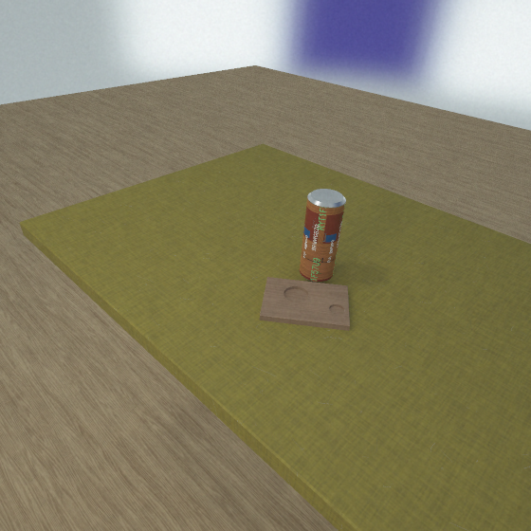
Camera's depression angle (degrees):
36
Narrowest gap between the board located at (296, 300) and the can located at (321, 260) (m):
0.007
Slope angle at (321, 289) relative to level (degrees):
0
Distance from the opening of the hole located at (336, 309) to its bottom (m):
0.004
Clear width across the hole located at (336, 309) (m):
0.021
